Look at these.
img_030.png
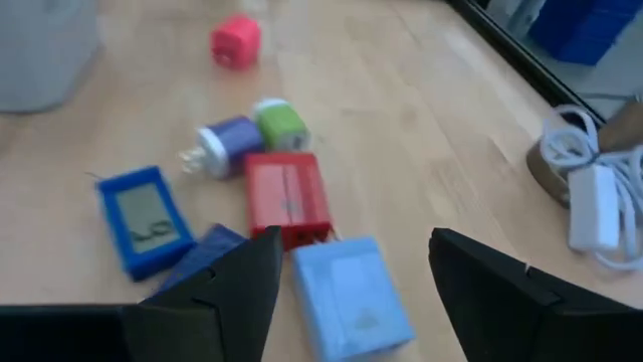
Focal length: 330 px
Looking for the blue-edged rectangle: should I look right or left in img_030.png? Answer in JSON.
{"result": "left"}
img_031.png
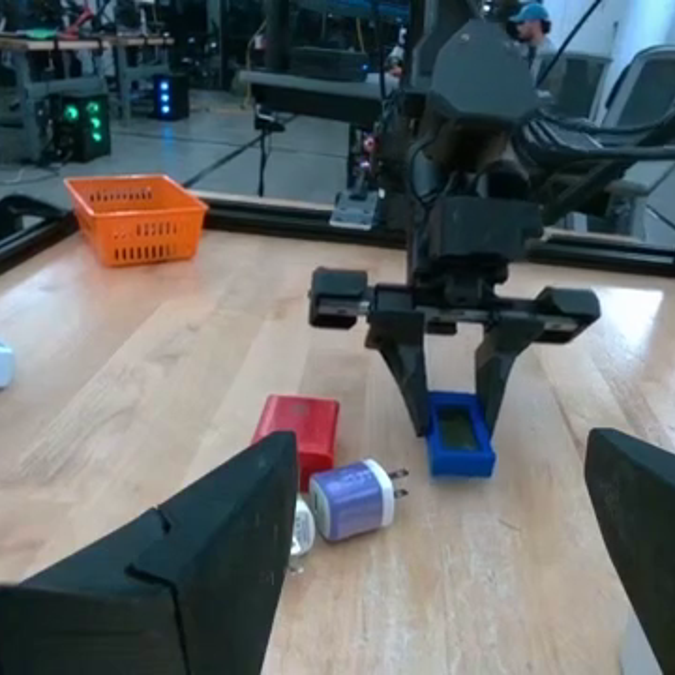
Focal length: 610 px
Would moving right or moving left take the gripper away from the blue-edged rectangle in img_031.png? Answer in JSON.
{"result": "left"}
